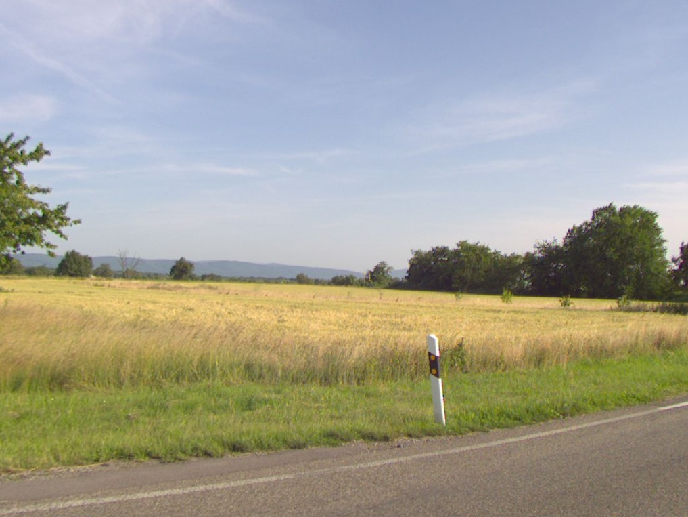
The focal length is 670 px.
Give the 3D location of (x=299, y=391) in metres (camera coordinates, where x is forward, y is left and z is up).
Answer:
(10.49, 0.71, -2.01)

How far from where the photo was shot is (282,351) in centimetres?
1325

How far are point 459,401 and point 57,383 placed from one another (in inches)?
249

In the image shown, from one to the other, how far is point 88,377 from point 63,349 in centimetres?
204

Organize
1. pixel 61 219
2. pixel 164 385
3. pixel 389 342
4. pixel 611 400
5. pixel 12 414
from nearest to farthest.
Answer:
pixel 12 414 < pixel 611 400 < pixel 164 385 < pixel 389 342 < pixel 61 219

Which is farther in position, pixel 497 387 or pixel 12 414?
pixel 497 387

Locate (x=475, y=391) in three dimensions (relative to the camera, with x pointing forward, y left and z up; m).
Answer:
(9.95, -1.93, -1.89)

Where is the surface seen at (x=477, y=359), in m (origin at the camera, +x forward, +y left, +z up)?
(13.60, -2.67, -1.95)

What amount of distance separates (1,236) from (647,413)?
70.3ft

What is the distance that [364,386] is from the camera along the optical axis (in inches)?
437

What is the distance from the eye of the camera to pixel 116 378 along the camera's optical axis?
10987mm

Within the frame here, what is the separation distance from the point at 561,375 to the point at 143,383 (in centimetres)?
730

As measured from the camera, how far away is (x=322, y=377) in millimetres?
11988

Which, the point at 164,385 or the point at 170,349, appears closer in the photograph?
the point at 164,385

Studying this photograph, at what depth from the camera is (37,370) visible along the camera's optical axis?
10.6 meters

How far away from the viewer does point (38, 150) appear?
2498 cm

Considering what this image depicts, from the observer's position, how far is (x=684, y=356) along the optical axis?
15.3m

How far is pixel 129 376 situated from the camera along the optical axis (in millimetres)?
11063

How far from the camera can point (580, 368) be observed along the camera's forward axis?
1338cm

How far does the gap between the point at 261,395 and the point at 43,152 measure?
1933cm

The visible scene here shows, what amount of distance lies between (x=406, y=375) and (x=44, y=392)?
20.4ft

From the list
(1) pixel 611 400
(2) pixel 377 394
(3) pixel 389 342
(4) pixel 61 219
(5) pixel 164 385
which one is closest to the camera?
(1) pixel 611 400
